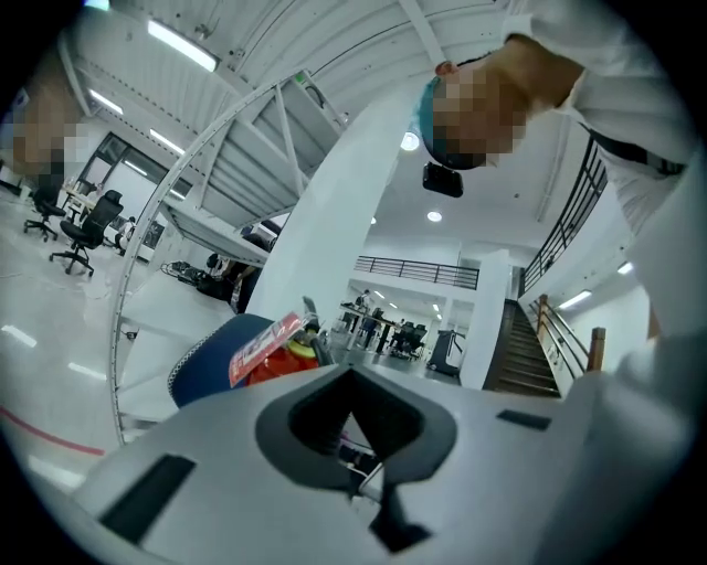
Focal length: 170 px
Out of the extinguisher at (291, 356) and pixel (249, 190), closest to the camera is the extinguisher at (291, 356).
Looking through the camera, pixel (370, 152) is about 65.6 cm away.
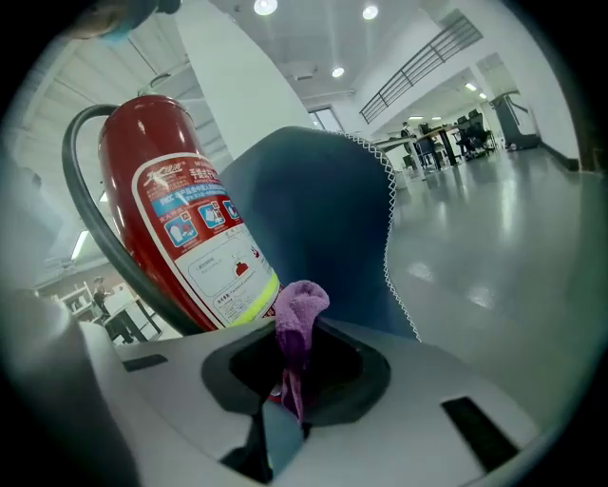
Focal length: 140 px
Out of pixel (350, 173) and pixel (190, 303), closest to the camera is pixel (190, 303).
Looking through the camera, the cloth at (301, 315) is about 9.1 cm away.
